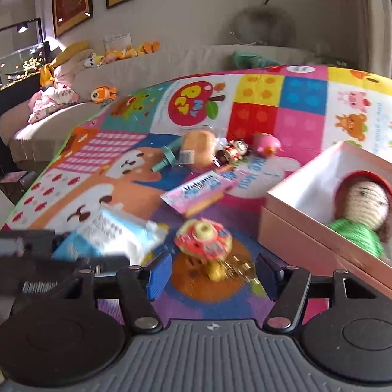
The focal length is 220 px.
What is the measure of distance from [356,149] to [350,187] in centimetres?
10.8

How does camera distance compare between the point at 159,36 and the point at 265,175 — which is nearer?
the point at 265,175

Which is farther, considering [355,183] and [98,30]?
[98,30]

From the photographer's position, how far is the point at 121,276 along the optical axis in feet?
0.284

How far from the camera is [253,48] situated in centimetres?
92.1

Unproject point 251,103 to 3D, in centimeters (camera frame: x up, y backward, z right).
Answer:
(20.0, -44.3, 11.5)

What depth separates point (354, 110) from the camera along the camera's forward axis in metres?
0.347

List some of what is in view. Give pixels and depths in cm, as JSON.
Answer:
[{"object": "knitted doll", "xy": [363, 208], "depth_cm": 18.2}, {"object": "play mat", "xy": [306, 121], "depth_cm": 39.3}, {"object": "pink box", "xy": [315, 241], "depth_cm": 16.8}]

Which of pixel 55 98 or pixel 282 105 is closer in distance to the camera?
pixel 282 105

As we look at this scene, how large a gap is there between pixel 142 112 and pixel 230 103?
24.2 cm

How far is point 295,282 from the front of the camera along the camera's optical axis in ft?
0.251

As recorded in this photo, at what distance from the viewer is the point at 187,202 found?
0.884 feet

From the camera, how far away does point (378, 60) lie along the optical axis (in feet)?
1.558

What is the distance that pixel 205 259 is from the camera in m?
0.211

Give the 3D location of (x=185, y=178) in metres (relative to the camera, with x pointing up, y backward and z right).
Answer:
(0.027, -0.356, -0.016)

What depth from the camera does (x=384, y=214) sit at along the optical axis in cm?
17.5

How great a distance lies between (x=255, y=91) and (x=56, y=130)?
1.205 m

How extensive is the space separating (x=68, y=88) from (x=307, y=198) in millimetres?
2045
